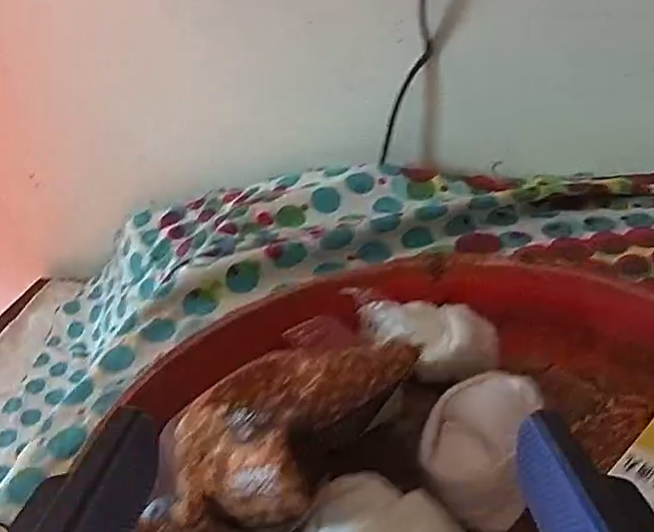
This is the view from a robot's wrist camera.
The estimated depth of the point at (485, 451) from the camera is 22.4 cm.
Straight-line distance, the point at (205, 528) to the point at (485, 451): 10.9 cm.
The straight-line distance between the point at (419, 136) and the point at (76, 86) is 36.6 cm.
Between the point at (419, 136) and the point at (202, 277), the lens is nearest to the point at (202, 277).
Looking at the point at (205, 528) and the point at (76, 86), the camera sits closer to the point at (205, 528).
